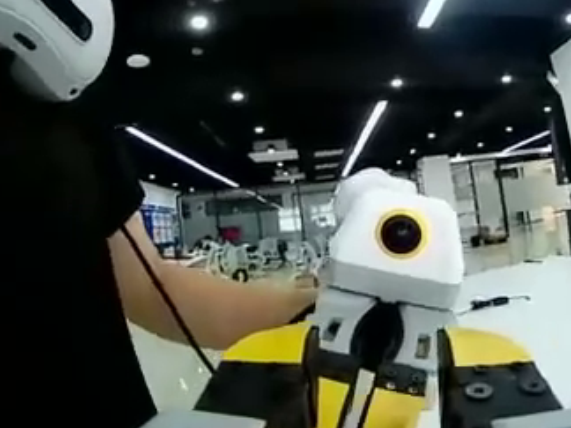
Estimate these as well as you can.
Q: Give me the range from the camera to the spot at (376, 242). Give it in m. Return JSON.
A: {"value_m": 0.20}
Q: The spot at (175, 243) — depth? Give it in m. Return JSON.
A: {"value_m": 6.44}
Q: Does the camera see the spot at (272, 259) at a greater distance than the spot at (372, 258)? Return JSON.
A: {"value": true}
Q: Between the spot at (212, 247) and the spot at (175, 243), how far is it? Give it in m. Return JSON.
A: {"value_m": 0.69}
